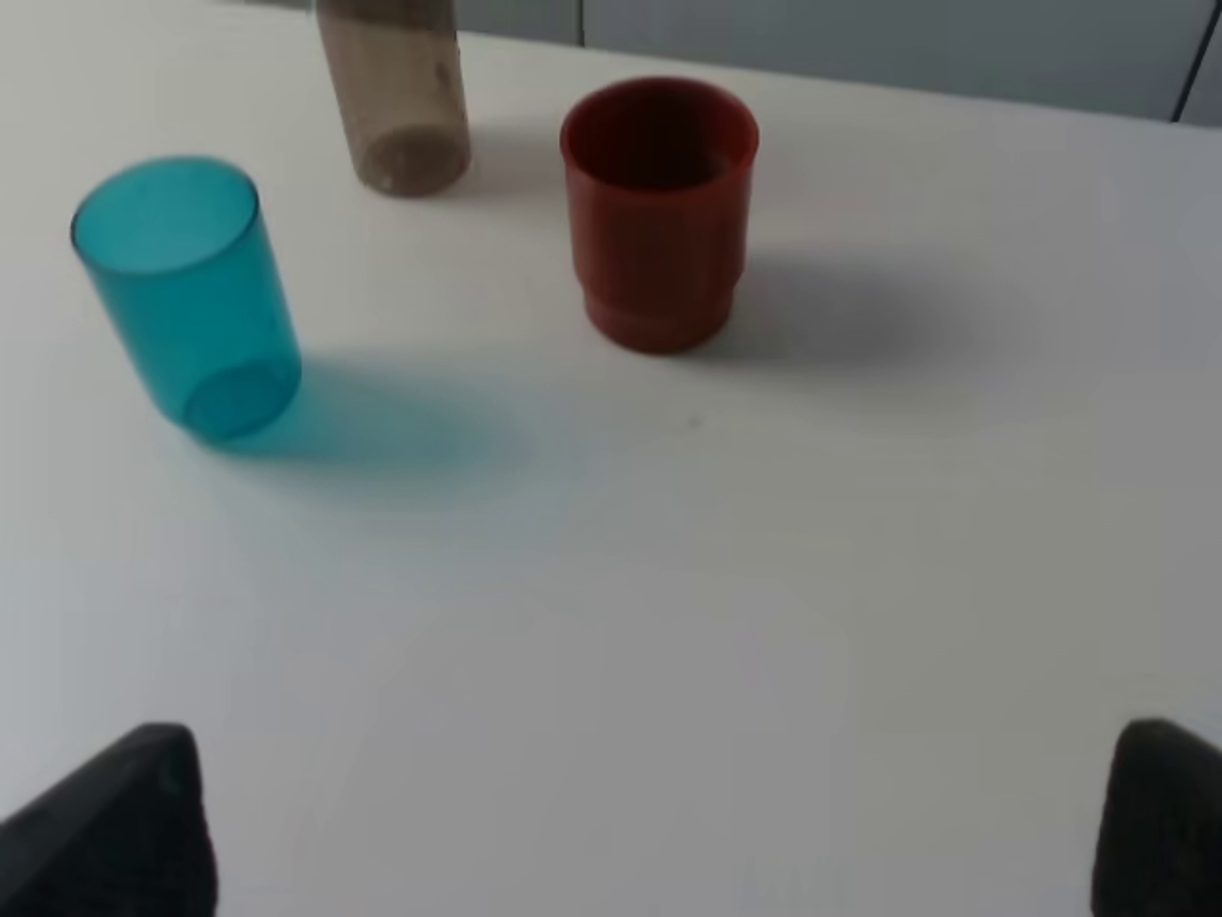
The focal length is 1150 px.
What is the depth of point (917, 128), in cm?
62.3
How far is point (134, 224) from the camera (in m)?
0.459
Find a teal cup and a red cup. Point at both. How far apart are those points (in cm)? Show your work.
Teal cup: at (188, 295), depth ≈ 43.0 cm
Red cup: at (659, 213), depth ≈ 45.3 cm
Gap in the image plane ≈ 18.0 cm
Depth gap = 45.3 - 43.0 = 2.3 cm
Distance = sqrt(gap in the image plane^2 + depth gap^2) = sqrt(18.0^2 + 2.3^2) = 18.1 cm
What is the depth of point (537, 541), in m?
0.453
